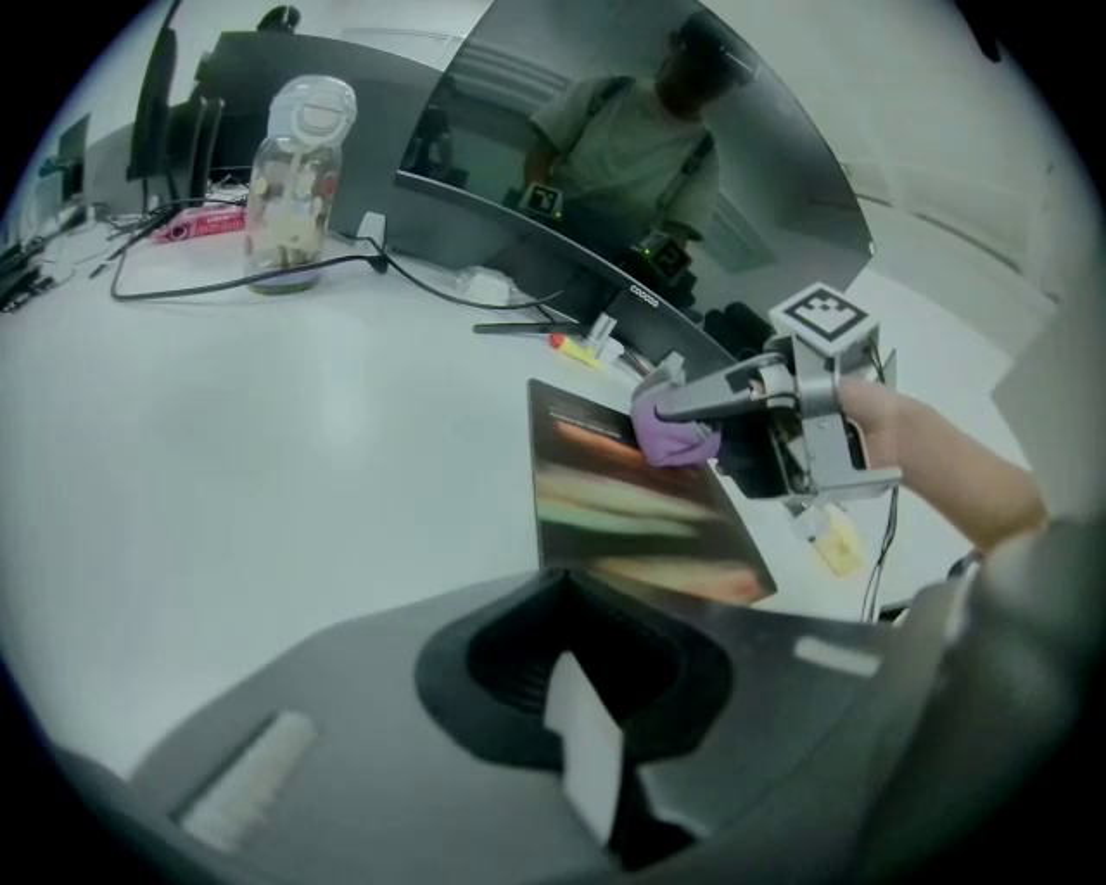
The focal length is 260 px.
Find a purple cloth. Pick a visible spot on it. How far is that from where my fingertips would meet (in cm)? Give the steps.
Where the fingertips would meet: pixel (575, 561), depth ≈ 11.0 cm
Purple cloth: pixel (666, 443), depth ≈ 21.3 cm
Forward = object depth − fingertip depth = 21.3 − 11.0 = 10.3 cm
Right of the fingertips ≈ 8.4 cm
Down from the fingertips ≈ -5.2 cm
Straight-line distance = √(forward² + right² + down²) = √(10.3² + 8.4² + (-5.2)²) = 14.3 cm
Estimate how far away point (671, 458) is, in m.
0.216
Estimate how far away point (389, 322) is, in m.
0.192
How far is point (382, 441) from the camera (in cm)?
12.0
